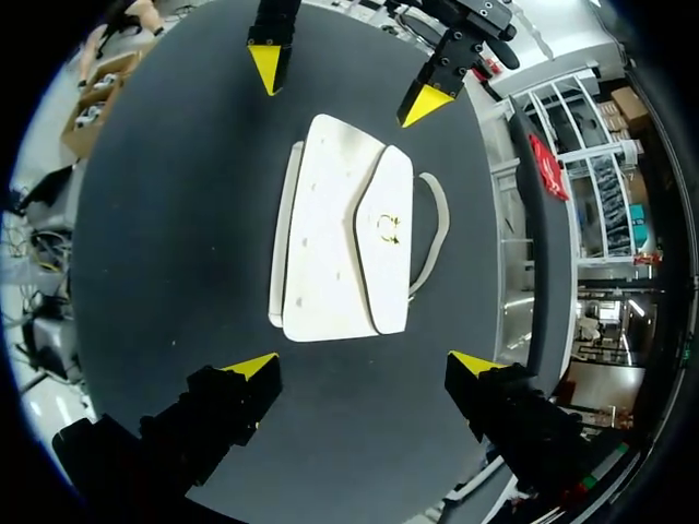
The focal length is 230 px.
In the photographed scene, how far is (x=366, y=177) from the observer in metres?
0.205

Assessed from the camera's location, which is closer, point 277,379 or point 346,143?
point 277,379

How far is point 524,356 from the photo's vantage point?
143.6 cm

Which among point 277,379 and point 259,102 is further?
point 259,102

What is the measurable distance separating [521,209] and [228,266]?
2.968 metres

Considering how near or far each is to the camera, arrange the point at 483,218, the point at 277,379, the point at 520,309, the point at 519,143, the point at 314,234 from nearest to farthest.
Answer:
the point at 277,379 → the point at 314,234 → the point at 483,218 → the point at 519,143 → the point at 520,309

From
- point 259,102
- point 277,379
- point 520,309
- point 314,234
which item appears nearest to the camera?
point 277,379

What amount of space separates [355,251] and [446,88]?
0.145 meters

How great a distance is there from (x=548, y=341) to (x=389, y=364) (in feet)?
2.901

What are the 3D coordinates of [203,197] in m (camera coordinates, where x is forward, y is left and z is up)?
(0.178, 0.153, 0.072)

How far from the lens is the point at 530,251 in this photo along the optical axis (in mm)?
2245

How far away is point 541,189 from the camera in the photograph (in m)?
0.703

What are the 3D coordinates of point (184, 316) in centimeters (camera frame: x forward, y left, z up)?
(16.6, 16.6, -4.2)

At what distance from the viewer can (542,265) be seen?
70.8 centimetres

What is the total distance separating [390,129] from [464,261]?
243 mm

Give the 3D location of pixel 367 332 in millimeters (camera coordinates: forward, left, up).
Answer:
(199, -5, -54)

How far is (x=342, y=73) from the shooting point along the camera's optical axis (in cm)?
25.6

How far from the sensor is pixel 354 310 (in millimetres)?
193

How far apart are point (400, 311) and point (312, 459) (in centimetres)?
22.5

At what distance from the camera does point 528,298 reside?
2031 millimetres

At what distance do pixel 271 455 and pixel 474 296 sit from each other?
399mm

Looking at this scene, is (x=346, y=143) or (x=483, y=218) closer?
(x=346, y=143)

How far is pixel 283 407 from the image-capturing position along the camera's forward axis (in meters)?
0.209
